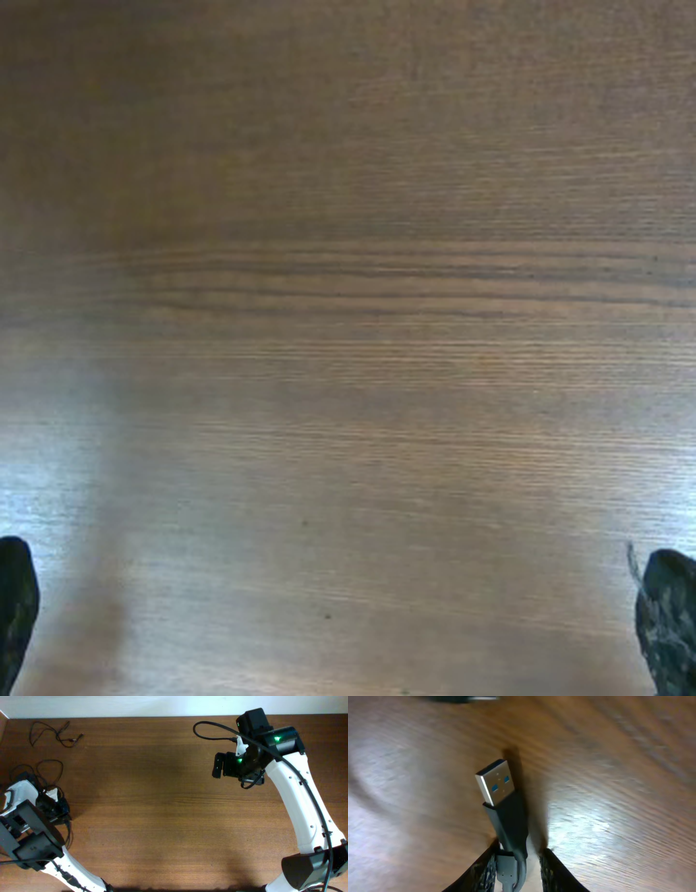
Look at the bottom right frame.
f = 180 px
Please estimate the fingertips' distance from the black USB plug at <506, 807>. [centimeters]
3.7 centimeters
